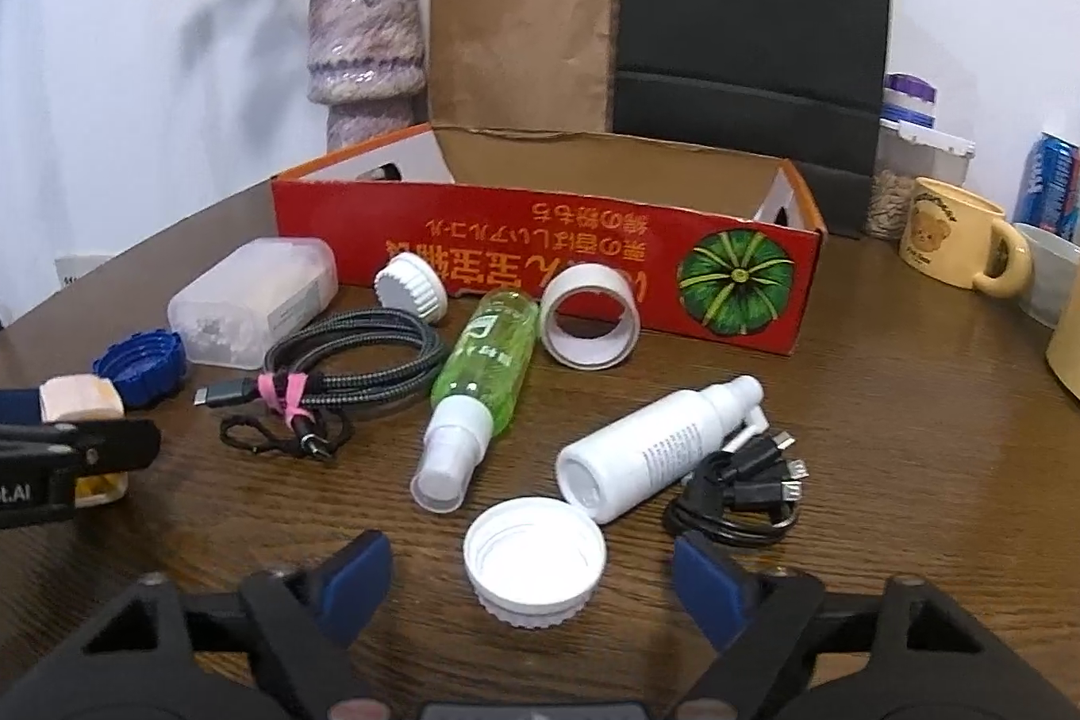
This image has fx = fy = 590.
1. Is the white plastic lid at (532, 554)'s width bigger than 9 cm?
No
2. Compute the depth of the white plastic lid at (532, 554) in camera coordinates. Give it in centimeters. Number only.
16.4
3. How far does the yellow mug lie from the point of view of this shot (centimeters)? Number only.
39.2
